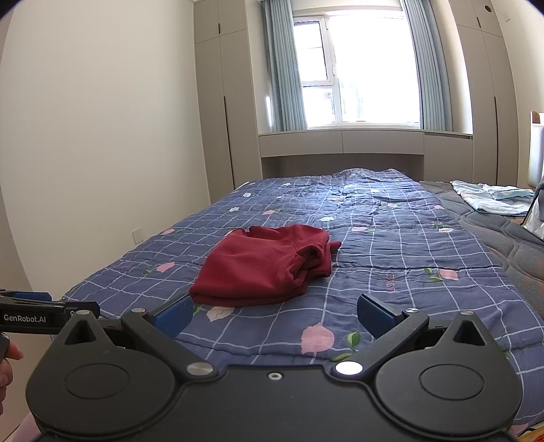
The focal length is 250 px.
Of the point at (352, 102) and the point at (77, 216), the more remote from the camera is the point at (352, 102).
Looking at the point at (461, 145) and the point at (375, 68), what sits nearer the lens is the point at (461, 145).
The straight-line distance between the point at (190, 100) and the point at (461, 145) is 2.4m.
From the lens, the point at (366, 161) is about 2.0m away.
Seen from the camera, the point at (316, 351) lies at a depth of 0.3m.
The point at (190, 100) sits 2.0m from the camera.
